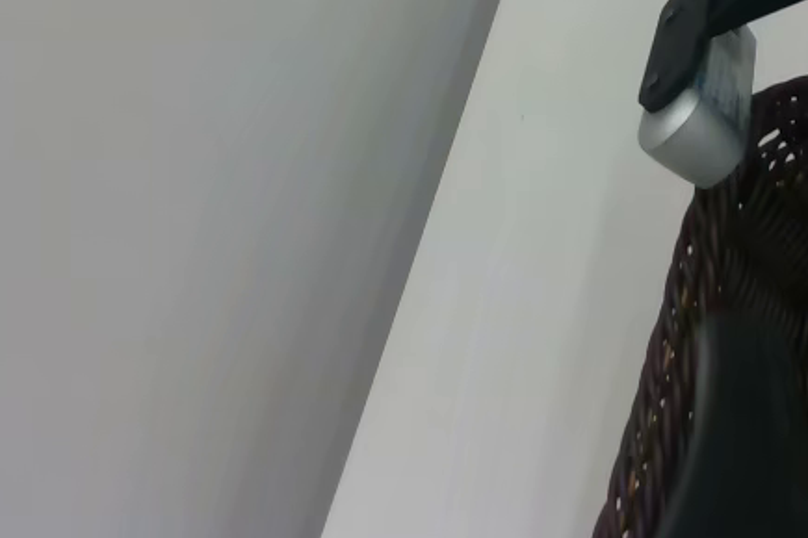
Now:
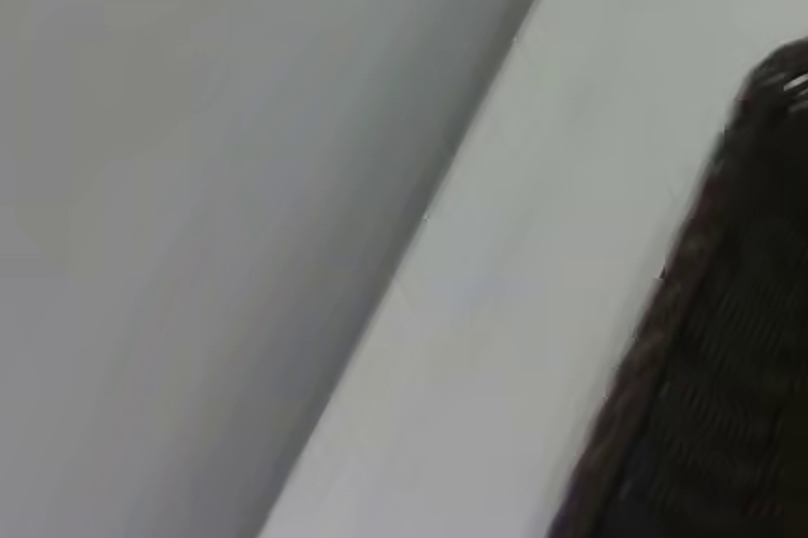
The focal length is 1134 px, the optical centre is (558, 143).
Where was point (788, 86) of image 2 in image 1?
[753, 151]
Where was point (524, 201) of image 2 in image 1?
[480, 296]
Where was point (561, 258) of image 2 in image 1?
[530, 359]
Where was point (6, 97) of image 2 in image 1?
out of view
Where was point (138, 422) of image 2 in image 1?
out of view
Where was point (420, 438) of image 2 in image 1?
out of view
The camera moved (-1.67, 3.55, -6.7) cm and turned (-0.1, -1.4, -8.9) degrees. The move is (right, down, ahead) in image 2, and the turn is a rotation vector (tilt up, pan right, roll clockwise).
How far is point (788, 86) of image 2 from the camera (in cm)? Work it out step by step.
In image 1: (753, 151)
Lens distortion: small
Without the rotation = (753, 151) rotated by (0.1, 1.4, 8.9) degrees = (778, 181)
Disparity in y = 181 - 86 = 95 px
Pixels from centre = 181 - 143 = 38 px
Depth = (focal length * move down - pixels from centre * move ahead) / disparity = (1134 * 3.55 - 38 * (-6.7)) / 95 = (4025.7 - (-254.6)) / 95 = 4280.3 / 95 = 45.1 cm
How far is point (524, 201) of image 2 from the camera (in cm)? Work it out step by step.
In image 1: (480, 296)
Lens distortion: small
Without the rotation = (480, 296) rotated by (0.1, 1.4, 8.9) degrees = (485, 282)
Disparity in y = 282 - 201 = 81 px
Pixels from centre = 282 - 143 = 139 px
Depth = (focal length * move down - pixels from centre * move ahead) / disparity = (1134 * 3.55 - 139 * (-6.7)) / 81 = (4025.7 - (-931.3)) / 81 = 4957 / 81 = 61.2 cm
